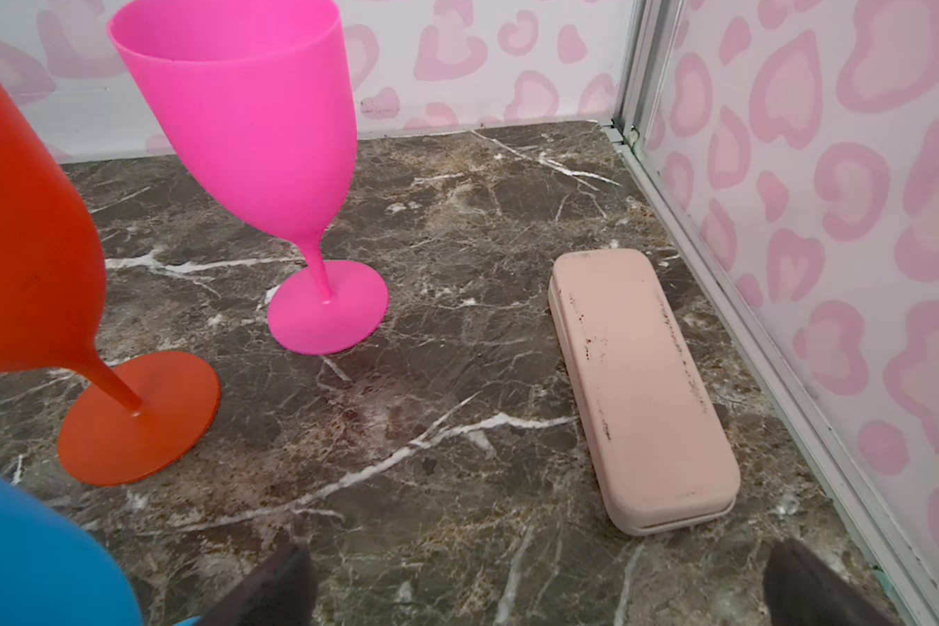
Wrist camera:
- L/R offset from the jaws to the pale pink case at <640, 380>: 2.3 inches to the right
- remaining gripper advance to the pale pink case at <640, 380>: 5.9 inches
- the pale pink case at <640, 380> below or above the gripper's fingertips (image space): above
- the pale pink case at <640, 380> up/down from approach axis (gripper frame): 2.6 inches down
